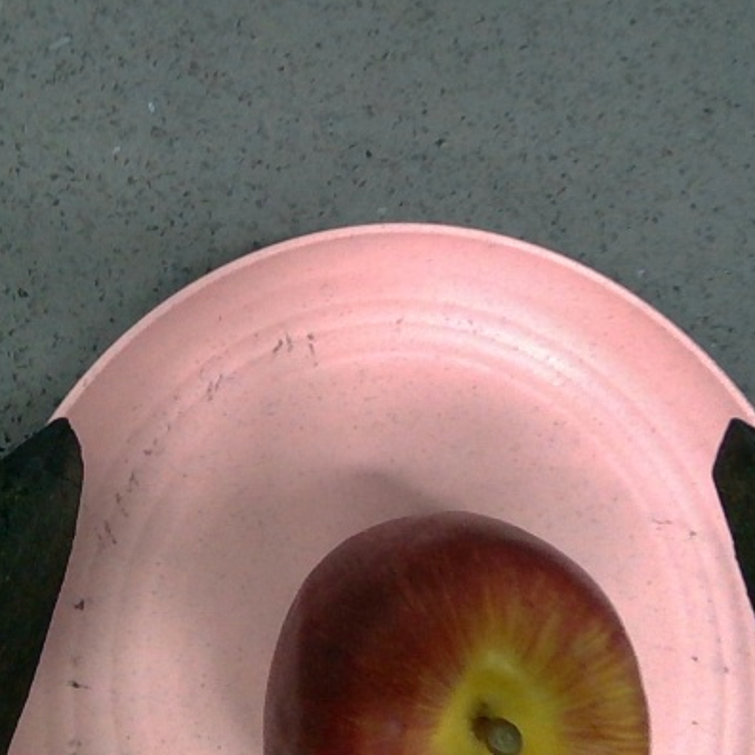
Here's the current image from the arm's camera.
[request] Up or down in my own frame, to aim at the apple?
[reply] down
[request] Identify whether the apple is left or right of the gripper in the image.
[reply] right
[request] Would the tool's pointing direction hit within 20 millimeters of the plate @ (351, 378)? True or false?
[reply] false
[request] If the hand keeps moving straight where it points, how far until the fingertips are level with the plate (millimetres)? No need to be exact. Leave out the unit.
[reply] 102
